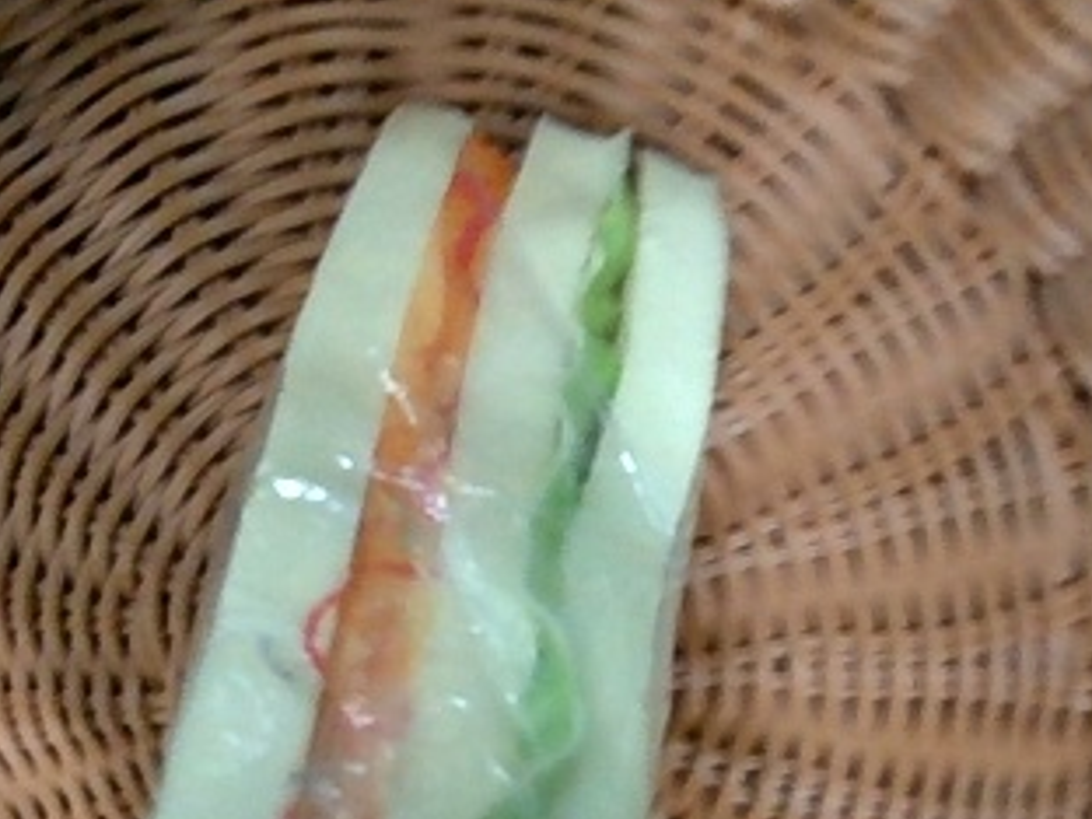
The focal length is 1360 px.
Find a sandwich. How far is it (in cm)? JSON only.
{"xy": [439, 722], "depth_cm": 13.6}
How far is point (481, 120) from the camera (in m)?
0.20
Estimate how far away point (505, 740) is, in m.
0.14
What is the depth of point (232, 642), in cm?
13.9
